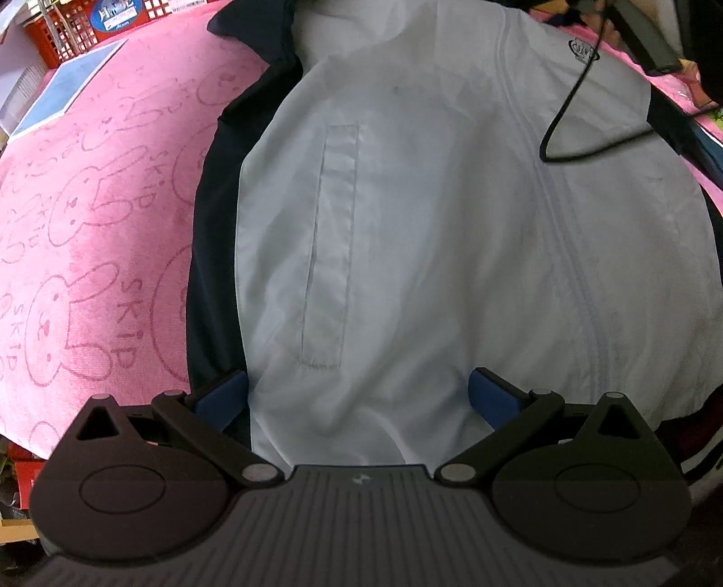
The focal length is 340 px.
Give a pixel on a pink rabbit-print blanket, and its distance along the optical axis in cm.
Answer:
[91,216], 18.0 cm

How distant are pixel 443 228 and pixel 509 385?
0.269 feet

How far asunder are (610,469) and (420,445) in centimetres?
9.1

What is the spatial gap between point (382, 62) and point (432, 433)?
231 millimetres

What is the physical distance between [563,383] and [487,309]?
2.19 inches

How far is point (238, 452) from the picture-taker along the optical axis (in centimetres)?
6.9

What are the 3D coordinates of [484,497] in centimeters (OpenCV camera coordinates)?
(2.2, 3.7, 5.3)

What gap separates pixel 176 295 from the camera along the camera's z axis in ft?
0.535

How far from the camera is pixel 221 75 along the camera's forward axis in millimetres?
229

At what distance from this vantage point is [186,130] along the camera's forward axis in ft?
0.672

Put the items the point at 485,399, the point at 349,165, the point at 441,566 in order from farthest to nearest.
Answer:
the point at 349,165, the point at 485,399, the point at 441,566

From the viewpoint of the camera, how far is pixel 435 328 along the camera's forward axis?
147 mm

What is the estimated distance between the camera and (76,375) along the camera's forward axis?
0.143 metres

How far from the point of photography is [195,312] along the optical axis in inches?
5.94

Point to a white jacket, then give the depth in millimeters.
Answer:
(429, 235), 160 millimeters

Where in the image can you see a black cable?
[543,149]

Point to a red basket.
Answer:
(68, 22)

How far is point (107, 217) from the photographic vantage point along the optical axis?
18.0 cm

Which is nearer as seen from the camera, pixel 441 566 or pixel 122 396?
pixel 441 566

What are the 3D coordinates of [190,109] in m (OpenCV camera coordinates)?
(-0.137, -0.148, 0.213)

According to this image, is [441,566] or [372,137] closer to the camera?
[441,566]

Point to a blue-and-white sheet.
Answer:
(68, 86)
